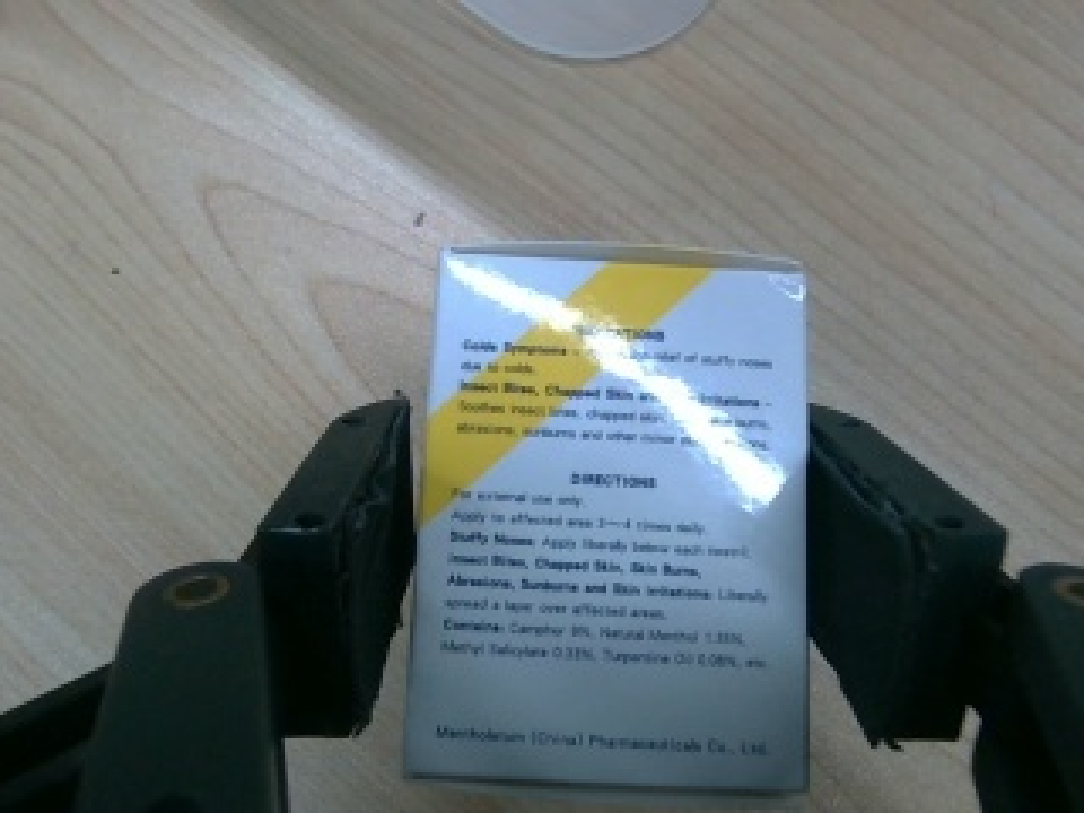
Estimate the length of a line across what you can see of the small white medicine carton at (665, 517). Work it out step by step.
Physical size ≈ 4.3 cm
Edge pixels: (422, 508), (804, 523)
Size in pixels = √((804 - 422)² + (523 - 508)²) = 382 px
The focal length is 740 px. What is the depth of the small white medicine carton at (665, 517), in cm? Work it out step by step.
Distance from the camera = focal length · physical size / size in pixels = 740 · 4.3 / 382 = 8.3 cm
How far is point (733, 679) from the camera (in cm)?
8.0
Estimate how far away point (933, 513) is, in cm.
7.0
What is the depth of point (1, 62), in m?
0.140
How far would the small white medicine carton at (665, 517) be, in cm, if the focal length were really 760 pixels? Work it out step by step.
Distance from the camera = focal length · physical size / size in pixels = 760 · 4.3 / 382 = 8.6 cm
